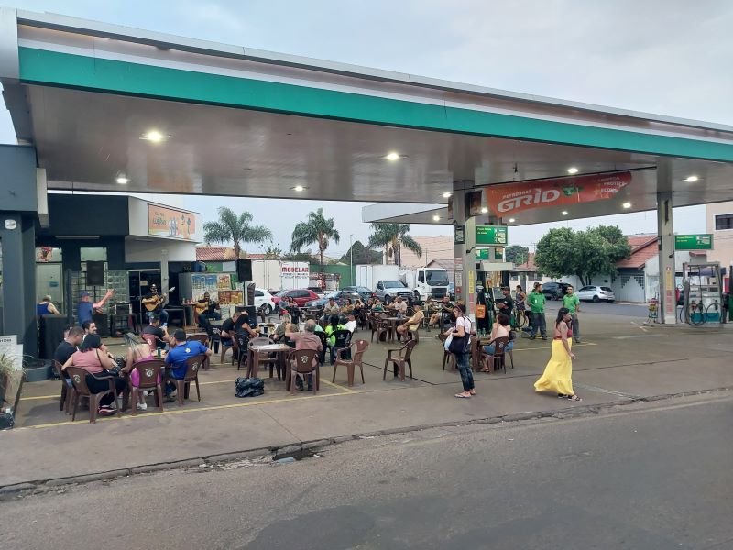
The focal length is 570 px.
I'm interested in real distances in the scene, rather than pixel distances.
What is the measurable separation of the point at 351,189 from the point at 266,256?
43.5 metres

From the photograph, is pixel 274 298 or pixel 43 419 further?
pixel 274 298

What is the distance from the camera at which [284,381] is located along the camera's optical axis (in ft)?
38.0

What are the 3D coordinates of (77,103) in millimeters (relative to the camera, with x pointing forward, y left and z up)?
(9867, 5018, 2982)

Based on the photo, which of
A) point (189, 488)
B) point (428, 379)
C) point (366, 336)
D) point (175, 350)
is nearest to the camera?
point (189, 488)

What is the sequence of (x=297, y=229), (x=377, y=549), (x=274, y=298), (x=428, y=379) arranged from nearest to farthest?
(x=377, y=549) → (x=428, y=379) → (x=274, y=298) → (x=297, y=229)

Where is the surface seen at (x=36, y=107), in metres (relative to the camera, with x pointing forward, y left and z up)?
(10.18, 5.92, 2.99)

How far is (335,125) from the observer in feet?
37.6

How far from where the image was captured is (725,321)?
2192 cm

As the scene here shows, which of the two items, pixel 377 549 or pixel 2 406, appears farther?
pixel 2 406

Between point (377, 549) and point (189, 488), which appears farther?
point (189, 488)

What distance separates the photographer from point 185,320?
78.6 ft

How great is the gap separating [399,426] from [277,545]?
394cm

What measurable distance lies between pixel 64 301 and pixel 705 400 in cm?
1943

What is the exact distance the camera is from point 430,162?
15523 millimetres

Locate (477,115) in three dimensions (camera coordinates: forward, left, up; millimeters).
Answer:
(12180, -2385, 3426)

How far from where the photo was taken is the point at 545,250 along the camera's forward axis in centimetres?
4703

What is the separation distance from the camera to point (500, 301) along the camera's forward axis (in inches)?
752

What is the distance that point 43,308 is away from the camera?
14555 mm

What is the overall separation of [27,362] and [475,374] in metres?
9.74

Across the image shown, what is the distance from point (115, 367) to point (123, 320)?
13196 millimetres

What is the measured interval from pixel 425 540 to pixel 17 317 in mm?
10602

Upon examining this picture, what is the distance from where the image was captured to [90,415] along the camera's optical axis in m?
8.54
